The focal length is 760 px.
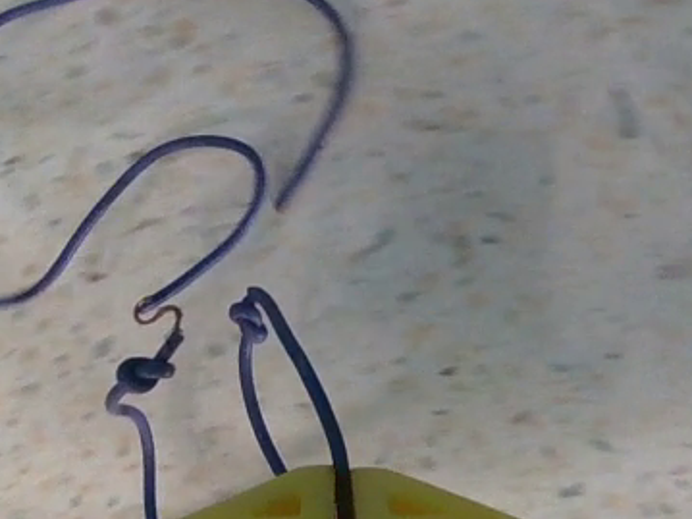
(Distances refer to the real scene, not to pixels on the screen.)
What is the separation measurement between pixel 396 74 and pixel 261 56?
0.023m

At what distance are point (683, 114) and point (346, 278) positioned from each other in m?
0.058

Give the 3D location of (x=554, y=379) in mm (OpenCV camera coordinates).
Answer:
(33, 19, 121)

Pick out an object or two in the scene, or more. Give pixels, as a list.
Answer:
- cable (151, 155)

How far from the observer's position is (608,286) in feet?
0.389

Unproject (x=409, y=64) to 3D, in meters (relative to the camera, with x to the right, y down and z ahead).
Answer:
(0.010, -0.031, 0.121)

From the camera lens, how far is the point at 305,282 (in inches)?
4.96

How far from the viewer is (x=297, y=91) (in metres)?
0.124

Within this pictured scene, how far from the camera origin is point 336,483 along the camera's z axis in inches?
3.36

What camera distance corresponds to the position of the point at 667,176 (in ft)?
0.380

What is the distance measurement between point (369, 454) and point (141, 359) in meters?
0.042

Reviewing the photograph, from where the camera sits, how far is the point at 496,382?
0.122m

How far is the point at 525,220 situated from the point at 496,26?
3.1cm

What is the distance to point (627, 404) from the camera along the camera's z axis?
120mm

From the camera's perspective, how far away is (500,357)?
12.2cm
